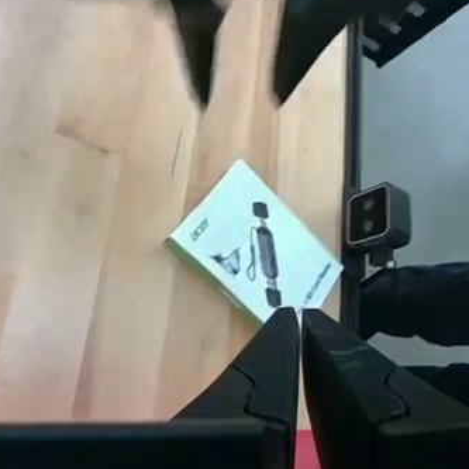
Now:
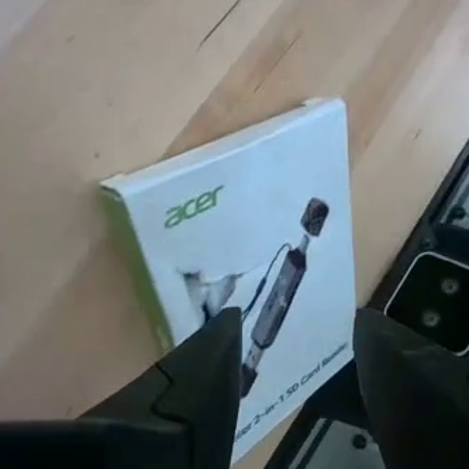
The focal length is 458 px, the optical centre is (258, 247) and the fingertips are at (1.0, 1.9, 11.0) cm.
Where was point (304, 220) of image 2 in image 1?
[255, 213]
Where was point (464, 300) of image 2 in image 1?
[377, 206]
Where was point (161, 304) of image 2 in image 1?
[214, 276]
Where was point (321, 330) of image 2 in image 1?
[305, 260]
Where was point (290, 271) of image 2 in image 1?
[263, 237]
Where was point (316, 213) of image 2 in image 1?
[259, 208]
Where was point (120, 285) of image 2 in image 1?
[195, 278]
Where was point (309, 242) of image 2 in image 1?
[264, 221]
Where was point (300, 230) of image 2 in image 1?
[256, 218]
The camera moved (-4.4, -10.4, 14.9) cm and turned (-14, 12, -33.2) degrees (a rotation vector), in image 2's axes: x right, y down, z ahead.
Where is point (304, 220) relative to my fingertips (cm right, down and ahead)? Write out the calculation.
In image 1: (255, 213)
Lens distortion: small
With the camera's turn undone = (255, 213) rotated by (14, -12, 33.2) degrees = (214, 76)
Disparity in y = 76 - 220 = -144 px
Pixels from centre = 76 - 247 = -171 px
Depth = (focal length * move down - pixels from centre * move ahead) / disparity = (458 * (-10.4) - (-171) * 14.9) / (-144) = (-4763.2 - (-2547.9)) / (-144) = -2215.3 / (-144) = 15.4 cm
Right of the camera = (x - centre x) * depth / focal length = (304 - 258) * 15.4 / 458 = 1.5 cm
Down from the camera = (y - centre y) * depth / focal length = (220 - 247) * 15.4 / 458 = -0.9 cm
From the fingertips = (right, down, depth) - fingertips = (1.5, -0.9, 15.4) - (1.0, 1.9, 11.0) = (0.5, -2.8, 4.4) cm
Would closing now pinch that exact spot? no
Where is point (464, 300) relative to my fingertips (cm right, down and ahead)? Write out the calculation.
In image 1: (377, 206)
Lens distortion: small
With the camera's turn undone = (377, 206) rotated by (14, -12, 33.2) degrees = (320, 145)
Disparity in y = 145 - 300 = -155 px
Pixels from centre = 145 - 247 = -102 px
Depth = (focal length * move down - pixels from centre * move ahead) / disparity = (458 * (-10.4) - (-102) * 14.9) / (-155) = (-4763.2 - (-1519.8)) / (-155) = -3243.4 / (-155) = 20.9 cm
Right of the camera = (x - centre x) * depth / focal length = (464 - 258) * 20.9 / 458 = 9.4 cm
Down from the camera = (y - centre y) * depth / focal length = (300 - 247) * 20.9 / 458 = 2.4 cm
From the fingertips = (right, down, depth) - fingertips = (9.4, 2.4, 20.9) - (1.0, 1.9, 11.0) = (8.4, 0.5, 9.9) cm
Would closing now pinch that exact spot? no
